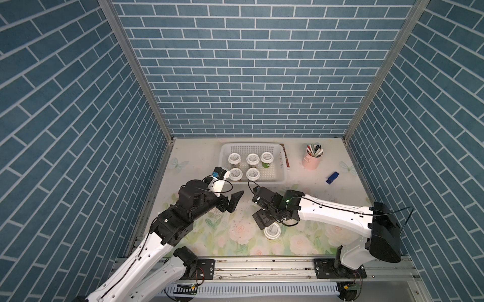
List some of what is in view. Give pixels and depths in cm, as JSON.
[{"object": "yogurt cup", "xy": [234, 159], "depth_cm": 102.3}, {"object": "pens in holder", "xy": [316, 151], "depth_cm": 102.6}, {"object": "pink pen holder cup", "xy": [311, 161], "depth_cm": 101.4}, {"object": "blue clip", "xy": [335, 174], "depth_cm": 103.0}, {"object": "red chopsticks packet", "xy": [288, 162], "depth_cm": 109.4}]
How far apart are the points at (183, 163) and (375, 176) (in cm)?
107.4
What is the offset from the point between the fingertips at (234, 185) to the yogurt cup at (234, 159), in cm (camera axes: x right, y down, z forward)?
-2.8, -9.0, 33.0
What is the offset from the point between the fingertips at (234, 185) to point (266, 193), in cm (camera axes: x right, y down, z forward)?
11.3, 1.2, -8.6
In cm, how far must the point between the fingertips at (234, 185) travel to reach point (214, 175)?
14.8
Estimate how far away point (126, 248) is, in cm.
84.0
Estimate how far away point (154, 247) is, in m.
0.450
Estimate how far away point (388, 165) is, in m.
0.893
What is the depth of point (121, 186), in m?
0.806
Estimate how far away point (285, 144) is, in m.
1.198
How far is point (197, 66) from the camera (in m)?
0.904
